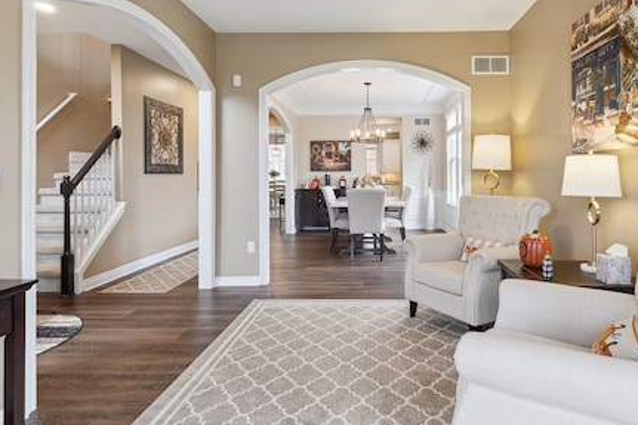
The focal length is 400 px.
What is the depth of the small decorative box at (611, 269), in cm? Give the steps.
Edges: (595, 269), (632, 269)
Actual size ≈ 18.6 cm
Size in the image = 632 - 595 = 37 px
Distance from the camera = focal length · actual size / size in the image = 400 · 18.6 / 37 = 201.1 cm
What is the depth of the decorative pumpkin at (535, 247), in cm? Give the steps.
Edges: (536, 230), (536, 269)
Actual size ≈ 24.1 cm
Size in the image = 269 - 230 = 39 px
Distance from the camera = focal length · actual size / size in the image = 400 · 24.1 / 39 = 247.2 cm
